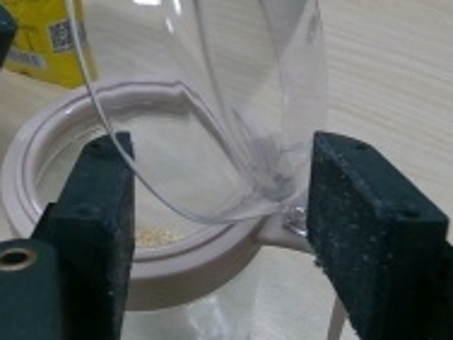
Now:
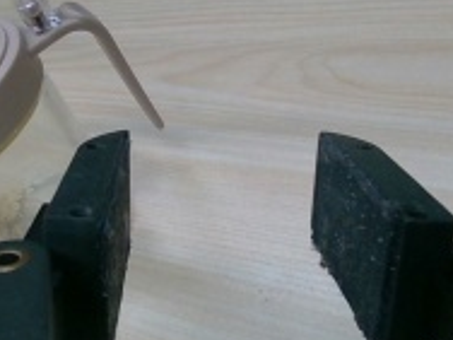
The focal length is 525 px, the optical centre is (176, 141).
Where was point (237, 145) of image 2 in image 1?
hidden
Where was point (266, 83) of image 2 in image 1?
hidden
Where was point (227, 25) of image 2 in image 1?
[376, 126]
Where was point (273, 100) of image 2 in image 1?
hidden
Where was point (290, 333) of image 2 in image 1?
out of view
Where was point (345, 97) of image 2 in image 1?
out of view
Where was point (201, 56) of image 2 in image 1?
hidden
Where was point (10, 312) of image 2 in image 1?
on the gripper
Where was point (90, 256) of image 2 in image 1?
on the gripper
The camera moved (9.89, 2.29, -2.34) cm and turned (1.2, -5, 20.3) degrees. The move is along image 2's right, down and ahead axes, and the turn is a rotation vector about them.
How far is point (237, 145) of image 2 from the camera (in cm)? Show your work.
Match in image 1: hidden, so can't triangulate
Depth: about 23.9 cm
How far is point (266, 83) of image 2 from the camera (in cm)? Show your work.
Match in image 1: hidden, so can't triangulate
Depth: about 26.2 cm
